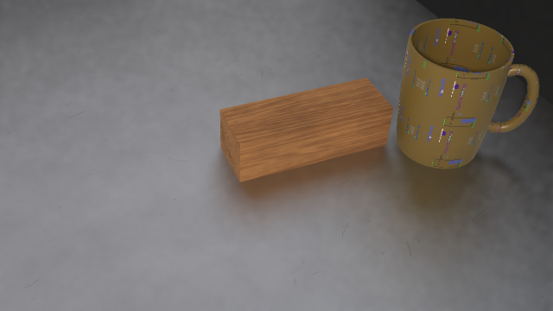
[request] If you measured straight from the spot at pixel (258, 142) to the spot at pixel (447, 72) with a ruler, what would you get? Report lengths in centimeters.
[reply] 17 centimetres
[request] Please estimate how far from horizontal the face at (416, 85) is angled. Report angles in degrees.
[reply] 89°
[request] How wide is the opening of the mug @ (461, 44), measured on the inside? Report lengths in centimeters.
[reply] 9 centimetres
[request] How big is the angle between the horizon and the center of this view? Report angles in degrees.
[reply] 41°
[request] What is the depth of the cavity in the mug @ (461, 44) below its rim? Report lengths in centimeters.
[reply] 11 centimetres
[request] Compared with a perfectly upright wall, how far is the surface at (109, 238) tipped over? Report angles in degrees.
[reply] 90°
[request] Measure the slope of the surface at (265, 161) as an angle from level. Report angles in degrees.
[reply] 90°
